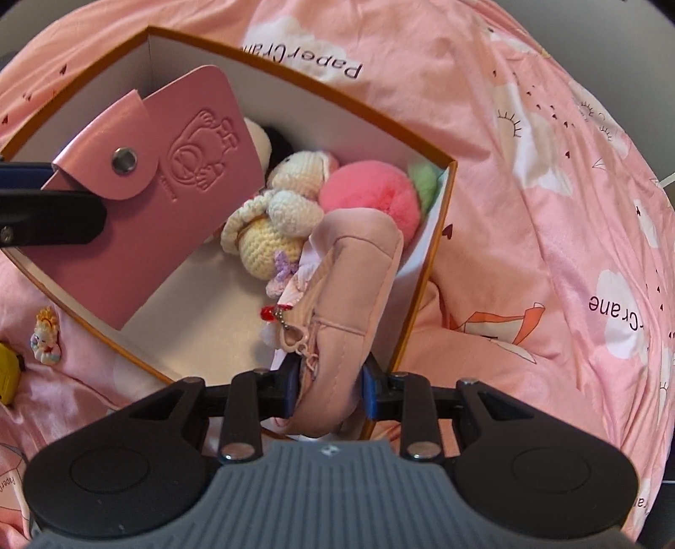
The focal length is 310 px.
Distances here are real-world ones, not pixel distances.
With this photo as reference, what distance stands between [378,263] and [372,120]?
0.14 m

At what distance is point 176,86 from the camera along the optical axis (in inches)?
3.54

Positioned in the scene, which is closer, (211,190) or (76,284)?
(76,284)

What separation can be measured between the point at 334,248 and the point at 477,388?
0.08 metres

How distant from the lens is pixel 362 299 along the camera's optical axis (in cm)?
12.4

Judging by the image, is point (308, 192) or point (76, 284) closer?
point (76, 284)

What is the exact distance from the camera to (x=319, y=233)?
14.1 cm

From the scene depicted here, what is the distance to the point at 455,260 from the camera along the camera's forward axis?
10.60 inches

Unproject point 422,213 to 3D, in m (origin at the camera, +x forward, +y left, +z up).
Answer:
(0.216, -0.064, 0.051)

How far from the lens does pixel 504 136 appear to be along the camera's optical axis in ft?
1.16

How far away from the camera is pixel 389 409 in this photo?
0.09 metres

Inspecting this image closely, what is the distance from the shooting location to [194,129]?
106mm

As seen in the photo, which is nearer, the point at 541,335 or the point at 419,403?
the point at 419,403

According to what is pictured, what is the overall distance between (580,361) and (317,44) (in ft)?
1.55

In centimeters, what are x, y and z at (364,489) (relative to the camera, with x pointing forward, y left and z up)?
(4.5, -0.5, -3.5)

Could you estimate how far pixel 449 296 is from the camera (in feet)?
0.89

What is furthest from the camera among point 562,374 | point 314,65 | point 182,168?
point 314,65

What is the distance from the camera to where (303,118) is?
227 millimetres

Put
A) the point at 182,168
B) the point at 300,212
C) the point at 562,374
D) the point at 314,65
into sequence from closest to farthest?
the point at 182,168 → the point at 300,212 → the point at 562,374 → the point at 314,65

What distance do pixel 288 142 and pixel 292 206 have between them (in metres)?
0.09

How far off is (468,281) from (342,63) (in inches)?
10.38

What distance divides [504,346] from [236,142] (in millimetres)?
250

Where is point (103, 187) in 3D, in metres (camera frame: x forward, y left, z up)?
(0.085, 0.080, 0.034)
